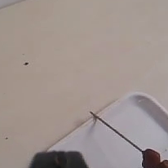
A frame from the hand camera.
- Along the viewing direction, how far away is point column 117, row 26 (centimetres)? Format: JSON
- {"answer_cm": 63.5}
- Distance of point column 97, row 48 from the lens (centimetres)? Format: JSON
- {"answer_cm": 60.1}
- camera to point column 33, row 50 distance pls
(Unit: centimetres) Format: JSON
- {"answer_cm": 57.3}
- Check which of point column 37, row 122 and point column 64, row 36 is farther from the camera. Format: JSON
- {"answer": "point column 64, row 36"}
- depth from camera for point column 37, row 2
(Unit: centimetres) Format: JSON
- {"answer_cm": 62.9}
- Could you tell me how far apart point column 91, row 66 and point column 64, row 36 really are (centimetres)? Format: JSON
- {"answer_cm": 6.6}
